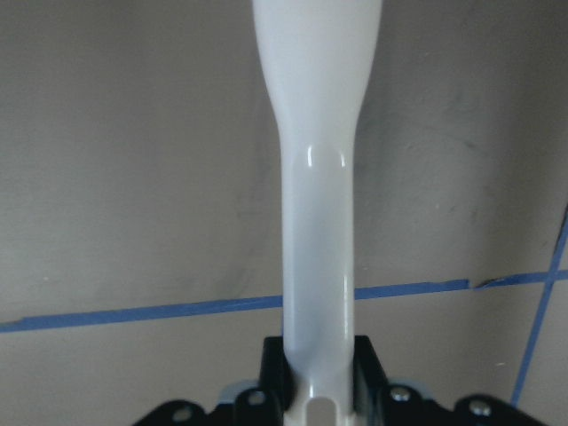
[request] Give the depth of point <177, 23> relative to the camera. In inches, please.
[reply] 8.8 inches or so.
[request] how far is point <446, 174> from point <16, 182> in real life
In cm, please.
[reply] Just about 27.6 centimetres.
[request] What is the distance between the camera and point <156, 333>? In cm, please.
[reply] 28.4 centimetres or so.
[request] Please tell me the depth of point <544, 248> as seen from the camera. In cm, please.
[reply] Roughly 34.5 centimetres.
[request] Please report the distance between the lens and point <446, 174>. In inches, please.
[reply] It's about 11.7 inches away.
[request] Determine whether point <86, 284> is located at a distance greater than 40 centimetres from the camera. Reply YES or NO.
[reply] NO
